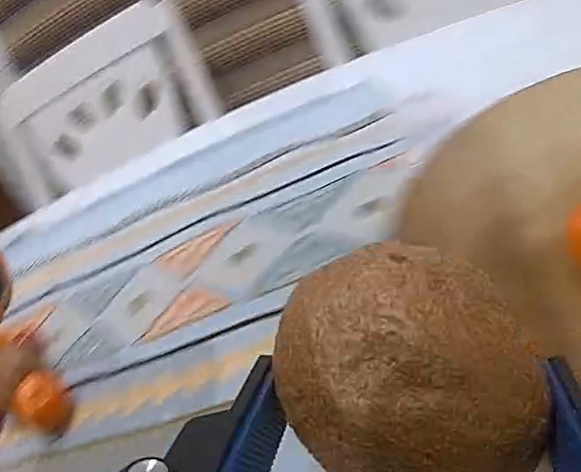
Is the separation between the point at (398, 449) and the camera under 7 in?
Yes
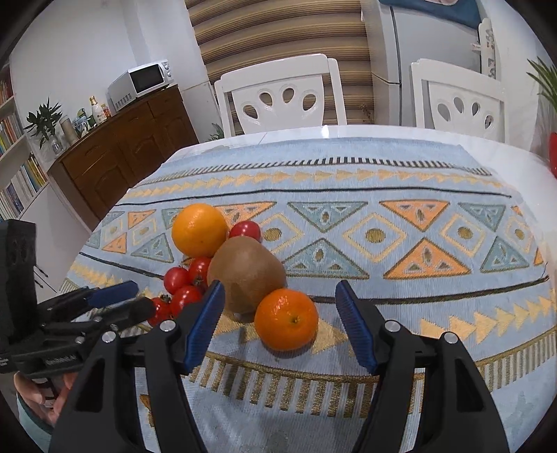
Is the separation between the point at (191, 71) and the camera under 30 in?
No
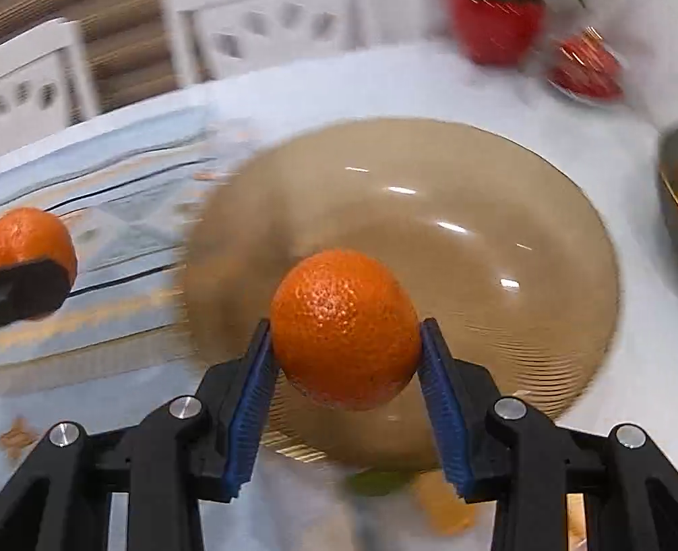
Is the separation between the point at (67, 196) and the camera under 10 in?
No
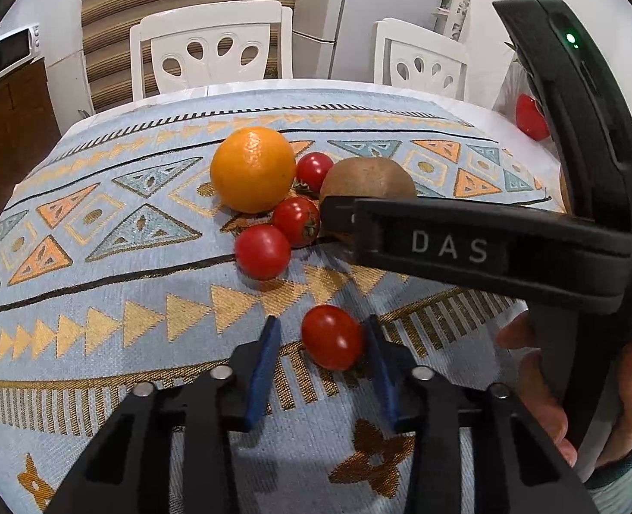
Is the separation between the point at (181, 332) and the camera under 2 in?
No
